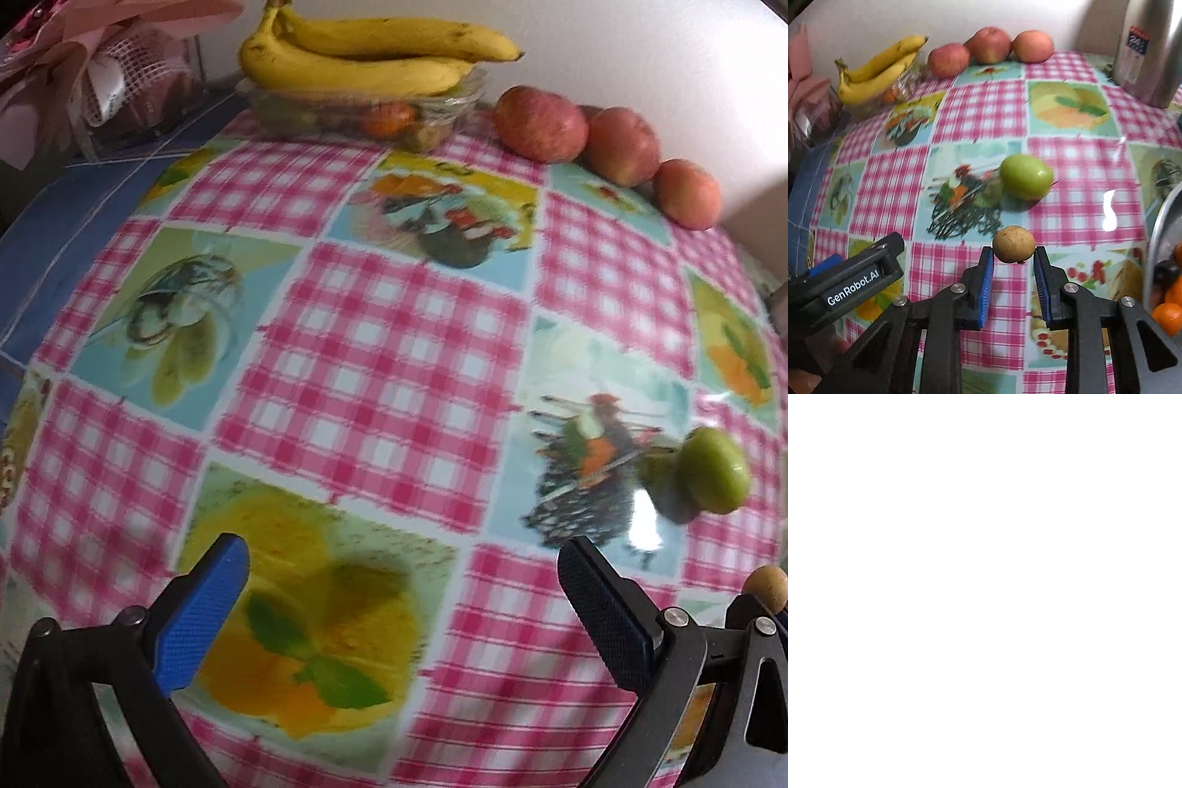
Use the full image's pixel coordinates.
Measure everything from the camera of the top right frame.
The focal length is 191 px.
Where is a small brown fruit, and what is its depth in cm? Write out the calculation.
Pixel: (1013, 244)
Edges: (992, 244), (1035, 244)
Size in pixels = 1035 - 992 = 43 px
Real size ~ 2.7 cm
Depth = focal length * real size / size in pixels = 191 * 2.7 / 43 = 12.0 cm
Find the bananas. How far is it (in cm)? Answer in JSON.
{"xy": [879, 70], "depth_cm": 23.2}
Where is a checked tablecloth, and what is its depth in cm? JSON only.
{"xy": [981, 114], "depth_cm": 22.7}
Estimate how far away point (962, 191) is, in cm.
19.4
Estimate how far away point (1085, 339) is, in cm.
4.7
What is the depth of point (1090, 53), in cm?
27.8
